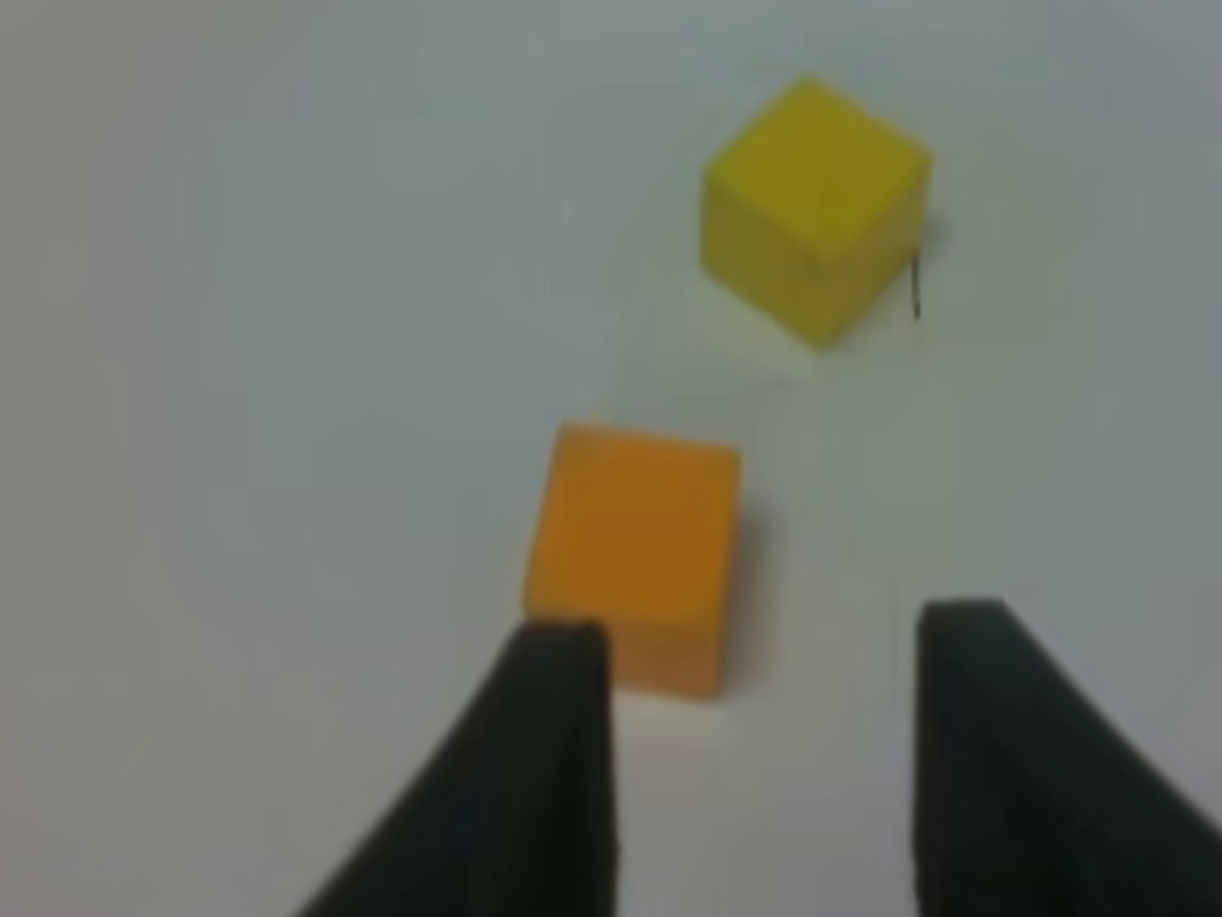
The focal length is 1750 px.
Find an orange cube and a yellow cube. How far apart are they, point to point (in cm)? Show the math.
Orange cube: pixel (631, 553), depth ~ 35.9 cm
Yellow cube: pixel (812, 208), depth ~ 40.9 cm
Difference across the image ~ 8.3 cm
Depth difference = 40.9 - 35.9 = 5.0 cm
Distance = sqrt(difference across the image**2 + depth difference**2) = sqrt(8.3**2 + 5.0**2) = 9.7 cm
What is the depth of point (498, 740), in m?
0.098
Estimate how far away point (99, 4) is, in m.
0.499
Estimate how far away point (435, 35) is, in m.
0.495
